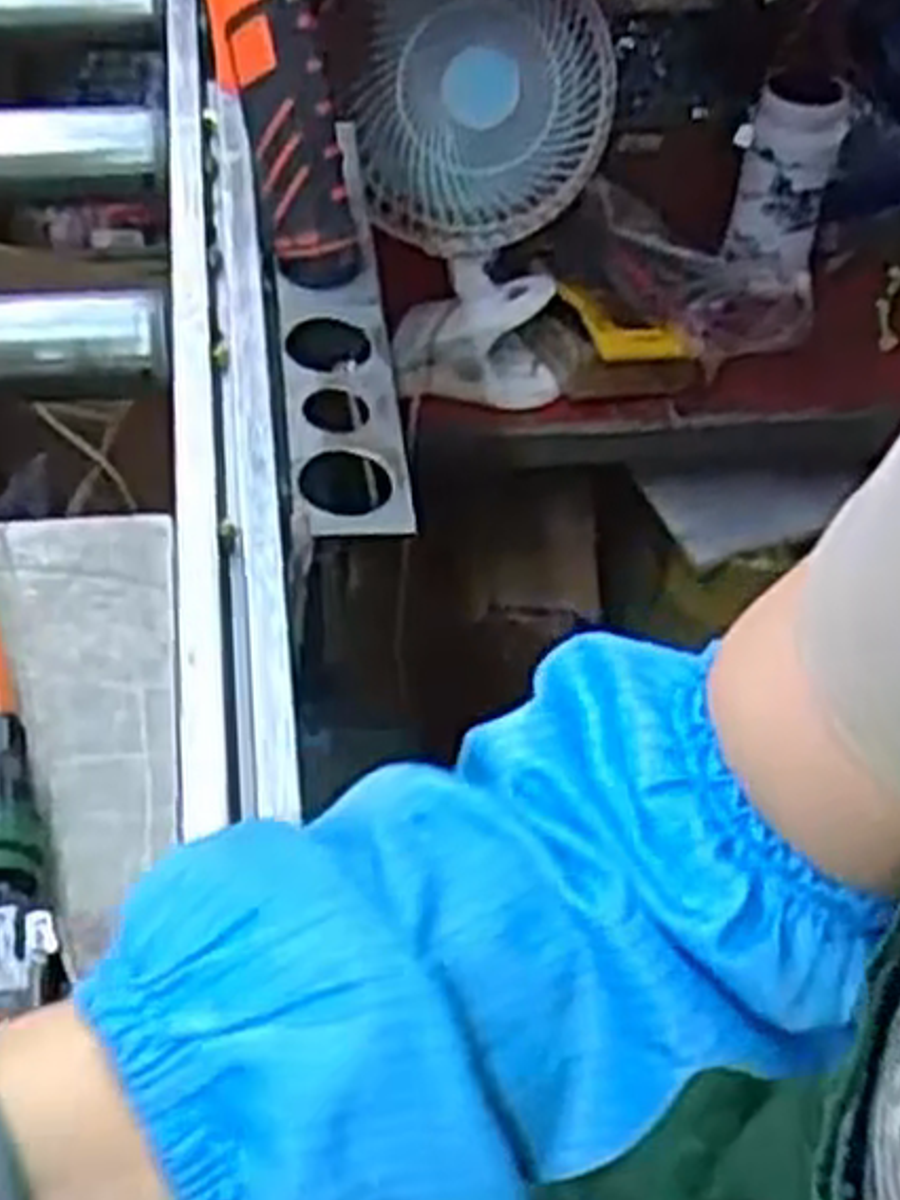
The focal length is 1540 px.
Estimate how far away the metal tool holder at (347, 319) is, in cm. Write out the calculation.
Edges: (336, 126), (380, 539)
True size ≈ 19.4 cm
Size in the image = √((380 − 336)² + (539 − 126)²) = 415 px
Depth = focal length × true size / size in the image = 1540 × 19.4 / 415 = 72.0 cm
